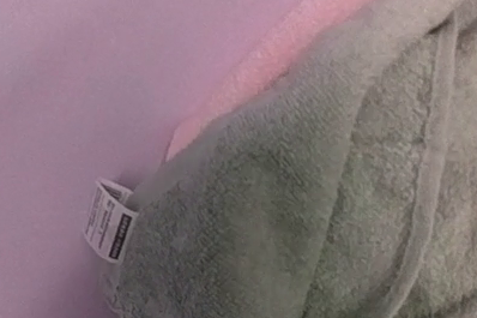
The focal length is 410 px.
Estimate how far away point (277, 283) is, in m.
0.130
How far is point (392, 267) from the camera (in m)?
0.126
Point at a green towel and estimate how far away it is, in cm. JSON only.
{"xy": [343, 249], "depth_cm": 13.3}
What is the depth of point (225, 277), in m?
0.129
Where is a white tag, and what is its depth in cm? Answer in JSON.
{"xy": [112, 220], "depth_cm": 16.1}
